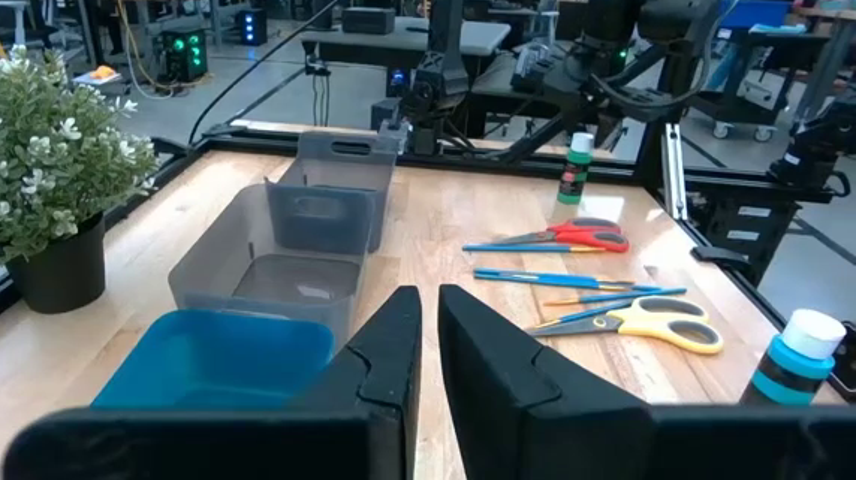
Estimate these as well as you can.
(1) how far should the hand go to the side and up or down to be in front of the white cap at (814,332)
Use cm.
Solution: 27.0 to the right, then 12.2 down
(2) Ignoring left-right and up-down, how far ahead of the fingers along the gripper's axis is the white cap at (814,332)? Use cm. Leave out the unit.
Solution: 17.0
